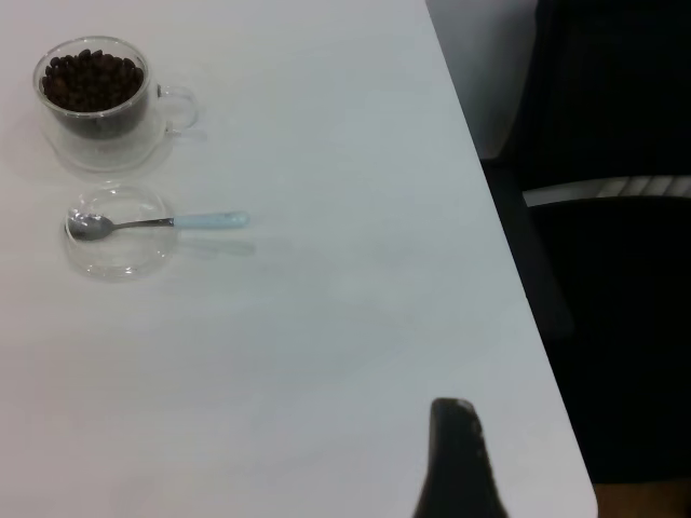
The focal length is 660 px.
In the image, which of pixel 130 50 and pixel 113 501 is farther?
pixel 130 50

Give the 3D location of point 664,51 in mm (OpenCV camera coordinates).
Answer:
(358, -236, 730)

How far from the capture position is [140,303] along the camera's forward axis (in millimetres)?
502

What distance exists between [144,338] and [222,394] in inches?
2.91

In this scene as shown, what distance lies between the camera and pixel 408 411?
480 millimetres

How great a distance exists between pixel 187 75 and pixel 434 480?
59.3 centimetres

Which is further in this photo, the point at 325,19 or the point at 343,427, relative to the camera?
the point at 325,19

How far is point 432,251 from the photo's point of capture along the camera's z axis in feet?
1.817

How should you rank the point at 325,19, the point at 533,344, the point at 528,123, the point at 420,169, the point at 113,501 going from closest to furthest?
the point at 113,501 → the point at 533,344 → the point at 420,169 → the point at 325,19 → the point at 528,123

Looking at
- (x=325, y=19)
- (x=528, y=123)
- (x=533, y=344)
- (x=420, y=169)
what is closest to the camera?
(x=533, y=344)

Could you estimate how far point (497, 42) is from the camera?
2.773 ft

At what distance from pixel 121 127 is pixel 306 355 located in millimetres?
232

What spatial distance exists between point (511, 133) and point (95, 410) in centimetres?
61.1

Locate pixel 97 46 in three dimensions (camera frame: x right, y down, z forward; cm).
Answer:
(-19.3, -17.4, 52.9)

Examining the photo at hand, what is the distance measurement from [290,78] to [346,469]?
1.233 feet

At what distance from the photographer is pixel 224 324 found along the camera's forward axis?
50.0cm

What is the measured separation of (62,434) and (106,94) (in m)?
0.254

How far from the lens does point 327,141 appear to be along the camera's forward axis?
0.603 m

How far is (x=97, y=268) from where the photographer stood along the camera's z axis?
513 millimetres

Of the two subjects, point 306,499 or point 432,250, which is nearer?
point 306,499

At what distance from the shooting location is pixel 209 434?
1.499 ft

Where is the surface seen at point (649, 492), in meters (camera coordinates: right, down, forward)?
(0.500, 0.368, 1.069)

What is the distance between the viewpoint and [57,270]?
0.508 m
